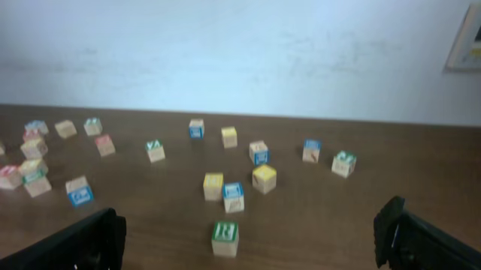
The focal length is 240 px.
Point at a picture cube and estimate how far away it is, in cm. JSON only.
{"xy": [233, 192], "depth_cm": 37.5}
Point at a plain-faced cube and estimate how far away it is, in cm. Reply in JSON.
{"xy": [344, 160], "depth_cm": 43.7}
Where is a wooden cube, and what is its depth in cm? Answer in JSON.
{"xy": [226, 229], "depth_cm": 32.1}
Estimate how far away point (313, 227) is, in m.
0.35
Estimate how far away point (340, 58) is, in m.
0.56
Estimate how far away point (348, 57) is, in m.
0.56
